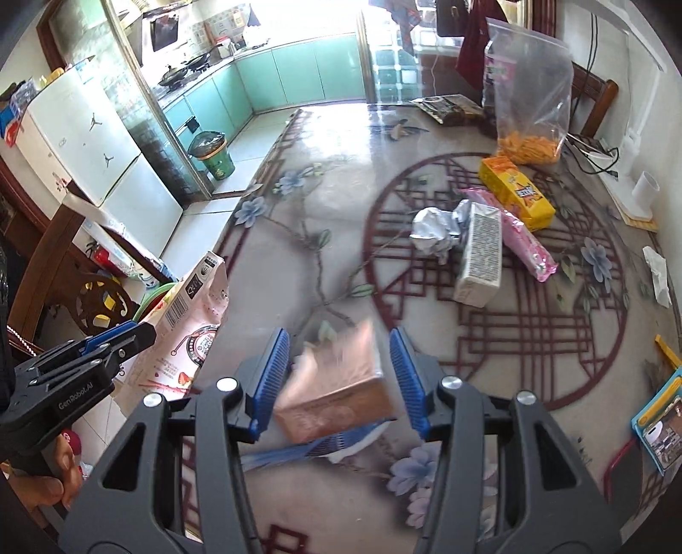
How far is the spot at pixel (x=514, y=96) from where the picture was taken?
30.1 cm.
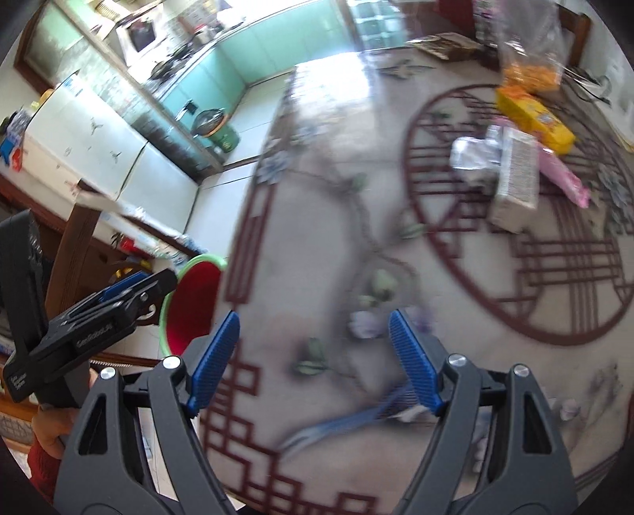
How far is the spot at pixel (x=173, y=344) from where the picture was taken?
43.2 cm.
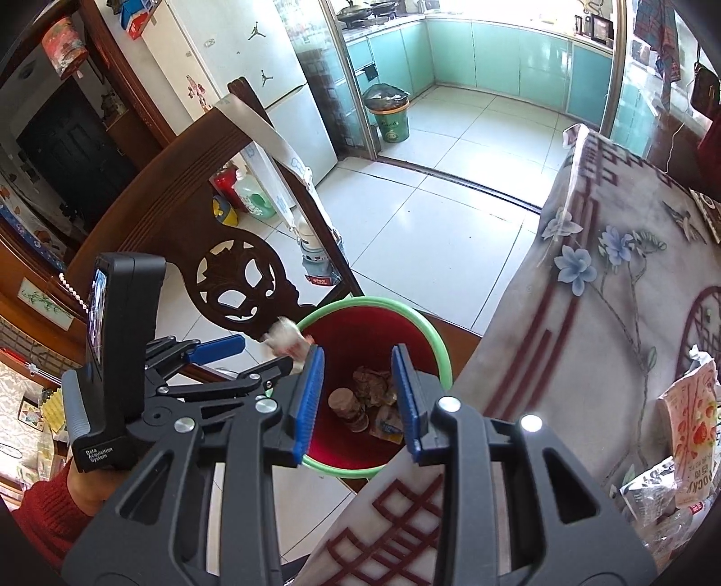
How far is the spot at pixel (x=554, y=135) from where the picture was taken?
142.5 cm.
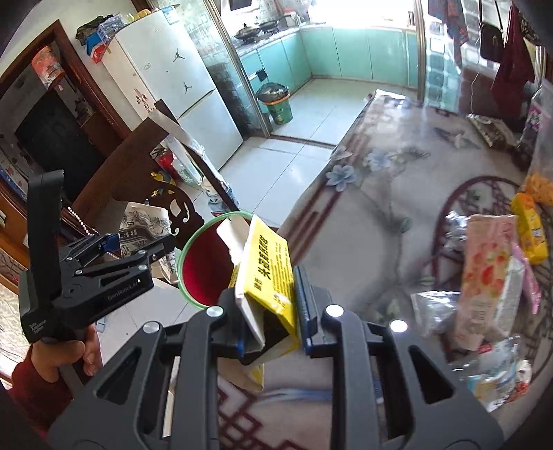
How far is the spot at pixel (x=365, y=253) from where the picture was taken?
29.1 cm.
